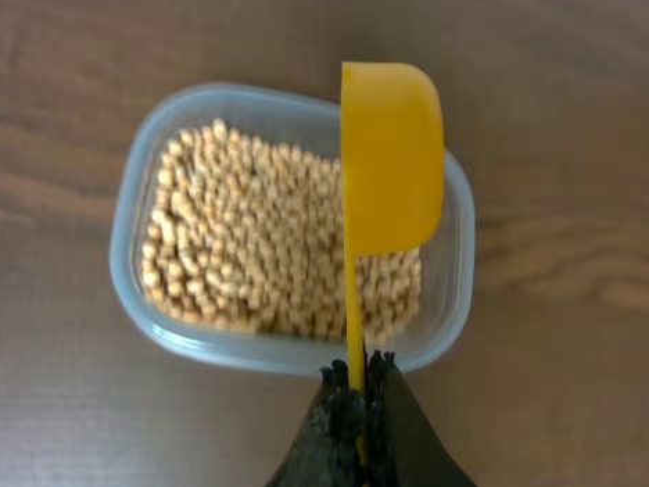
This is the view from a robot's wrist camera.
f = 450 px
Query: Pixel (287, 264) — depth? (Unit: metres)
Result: Pixel (287, 264) sits about 0.220 m away.
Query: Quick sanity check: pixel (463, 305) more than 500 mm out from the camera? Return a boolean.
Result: false
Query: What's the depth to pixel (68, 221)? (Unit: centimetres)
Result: I'd estimate 24.2 cm.
